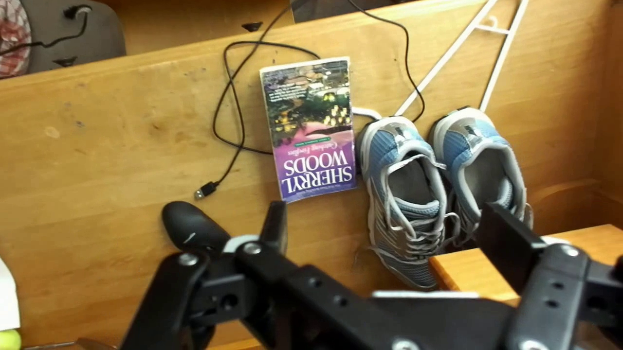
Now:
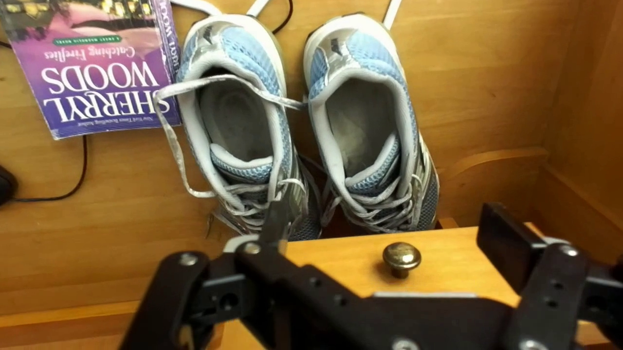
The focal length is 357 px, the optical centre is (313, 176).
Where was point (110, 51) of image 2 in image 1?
[323, 146]
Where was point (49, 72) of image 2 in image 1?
[288, 162]
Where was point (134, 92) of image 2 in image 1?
[332, 169]
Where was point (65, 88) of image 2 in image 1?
[294, 171]
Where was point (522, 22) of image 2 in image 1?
[566, 99]
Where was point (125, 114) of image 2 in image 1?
[324, 184]
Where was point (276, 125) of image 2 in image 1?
[439, 180]
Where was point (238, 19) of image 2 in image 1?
[399, 119]
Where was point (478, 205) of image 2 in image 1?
[553, 225]
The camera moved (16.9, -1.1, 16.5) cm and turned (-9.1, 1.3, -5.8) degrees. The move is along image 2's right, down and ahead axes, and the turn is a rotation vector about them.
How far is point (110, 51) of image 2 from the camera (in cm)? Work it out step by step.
Same point in image 1: (323, 146)
Lens distortion: small
Without the rotation = (323, 146) rotated by (9.1, -1.3, 5.8) degrees = (321, 89)
Shift in x = 321 - 110 = 211 px
Pixels from centre = 321 - 313 = 8 px
Depth = (focal length * move right - pixels from centre * move ahead) / shift = (357 * 16.9 - 8 * 16.5) / 211 = (6033.3 - 132) / 211 = 5901.3 / 211 = 28.0 cm
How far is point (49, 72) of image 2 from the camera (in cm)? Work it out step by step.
Same point in image 1: (288, 162)
Lens distortion: small
Without the rotation = (288, 162) rotated by (9.1, -1.3, 5.8) degrees = (284, 101)
Shift in x = 284 - 49 = 235 px
Pixels from centre = 284 - 313 = -29 px
Depth = (focal length * move right - pixels from centre * move ahead) / shift = (357 * 16.9 - (-29) * 16.5) / 235 = (6033.3 - (-478.5)) / 235 = 6511.8 / 235 = 27.7 cm
